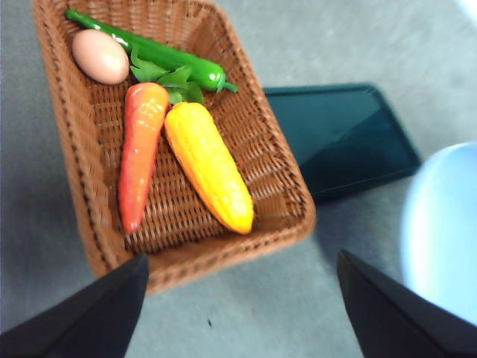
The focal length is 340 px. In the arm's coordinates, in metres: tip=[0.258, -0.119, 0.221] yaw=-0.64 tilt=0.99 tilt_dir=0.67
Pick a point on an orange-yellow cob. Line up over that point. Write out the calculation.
Orange-yellow cob: pixel (208, 165)
Where the gripper would land: (158, 341)
Error right in the image ≈ 0.015 m
Error up in the image ≈ 0.137 m
Image right, in the arm's axes = (cos(yaw), sin(yaw)) = (cos(-0.64), sin(-0.64)) = (0.802, -0.597)
Image up, in the arm's axes = (-sin(yaw), cos(yaw)) = (0.597, 0.802)
Move = error right × image right + error up × image up = 0.015 × (0.802, -0.597) + 0.137 × (0.597, 0.802) = (0.094, 0.101) m
Goal = tip + move = (0.258, -0.119) + (0.094, 0.101) = (0.352, -0.018) m
Length of the move = √(0.094² + 0.101²) = 0.138 m
Already lined up (within 0.02 m)? 0.138 ≥ 0.02, so no
